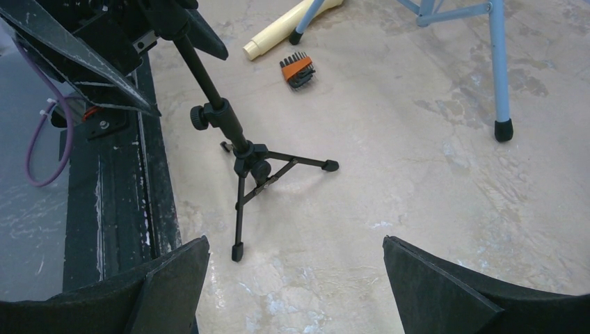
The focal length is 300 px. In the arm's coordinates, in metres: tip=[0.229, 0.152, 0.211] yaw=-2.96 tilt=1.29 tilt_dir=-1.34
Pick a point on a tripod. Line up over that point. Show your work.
Tripod: at (224, 116)
Going straight down, the gripper lands at: (326, 304)
Error right in the picture ≈ -0.069 m
Error up in the picture ≈ 0.130 m
Picture right, in the arm's axes = (cos(yaw), sin(yaw)) = (cos(-2.96), sin(-2.96)) = (-0.984, -0.181)
Picture up, in the arm's axes = (-sin(yaw), cos(yaw)) = (0.181, -0.984)
Move = error right × picture right + error up × picture up = -0.069 × (-0.984, -0.181) + 0.130 × (0.181, -0.984) = (0.091, -0.115) m
New position = tip + move = (0.229, 0.152) + (0.091, -0.115) = (0.320, 0.037) m
Length of the move = √(0.091² + (-0.115)²) = 0.147 m
Lined up before the move (within 0.02 m)? 0.147 ≥ 0.02, so no
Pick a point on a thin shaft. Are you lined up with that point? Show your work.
Thin shaft: at (183, 43)
Going straight down, the gripper lands at: (326, 304)
Error right in the picture ≈ -0.074 m
Error up in the picture ≈ 0.136 m
Picture right, in the arm's axes = (cos(yaw), sin(yaw)) = (cos(-2.96), sin(-2.96)) = (-0.984, -0.181)
Picture up, in the arm's axes = (-sin(yaw), cos(yaw)) = (0.181, -0.984)
Move = error right × picture right + error up × picture up = -0.074 × (-0.984, -0.181) + 0.136 × (0.181, -0.984) = (0.097, -0.120) m
New position = tip + move = (0.229, 0.152) + (0.097, -0.120) = (0.326, 0.032) m
Length of the move = √(0.097² + (-0.120)²) = 0.154 m
Lined up (within 0.02 m)? 0.154 ≥ 0.02, so no
